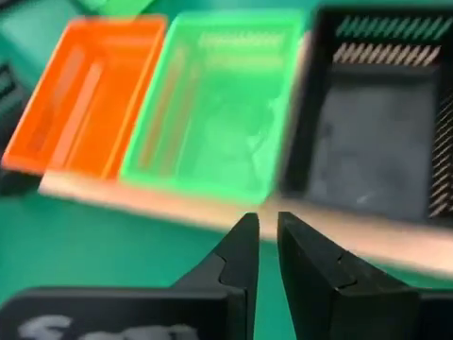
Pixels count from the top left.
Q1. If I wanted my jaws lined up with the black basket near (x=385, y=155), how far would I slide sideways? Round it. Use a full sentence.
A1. Seen from the wrist camera, the black basket near (x=385, y=155) is offset from the fingertips by 10 cm to the right.

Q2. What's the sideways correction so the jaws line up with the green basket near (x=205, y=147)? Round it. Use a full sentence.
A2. To line the gripper up with the green basket near (x=205, y=147), it needs to move 4 cm to the left.

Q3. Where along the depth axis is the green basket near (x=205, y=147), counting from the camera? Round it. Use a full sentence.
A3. From where the picture was taken, the green basket near (x=205, y=147) is about 27 cm away.

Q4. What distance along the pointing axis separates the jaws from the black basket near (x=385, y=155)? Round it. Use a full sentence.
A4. Looking down the gripper's axis, the fingertips are behind the black basket near (x=385, y=155) by 13 cm.

